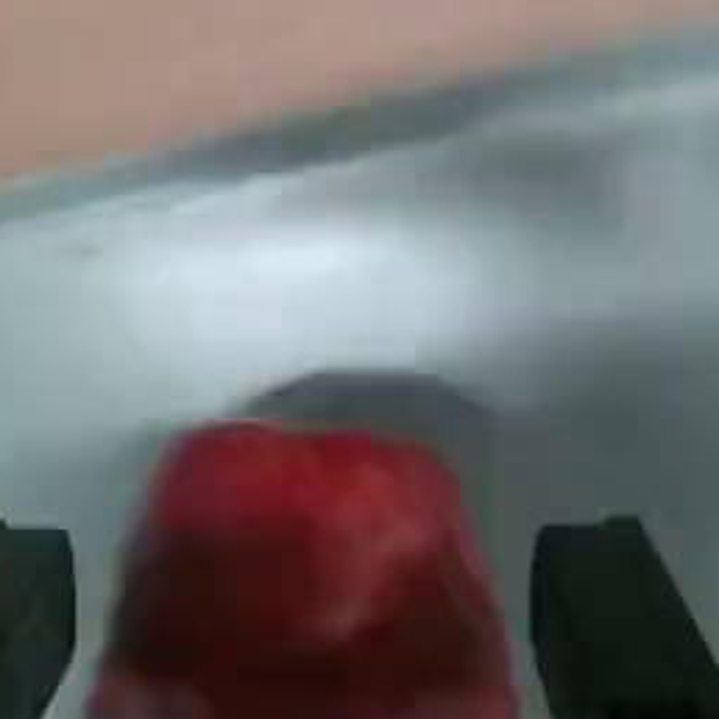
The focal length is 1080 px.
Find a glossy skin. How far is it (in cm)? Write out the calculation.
Location: (305, 681)
Edges: (110, 642), (505, 642)
Size in the image = 505 - 110 = 395 px
Physical size ~ 5.6 cm
Depth = focal length * physical size / size in the image = 1080 * 5.6 / 395 = 15.3 cm
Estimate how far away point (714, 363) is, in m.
0.21
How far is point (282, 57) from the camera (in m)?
0.21
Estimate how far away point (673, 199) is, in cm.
20.7
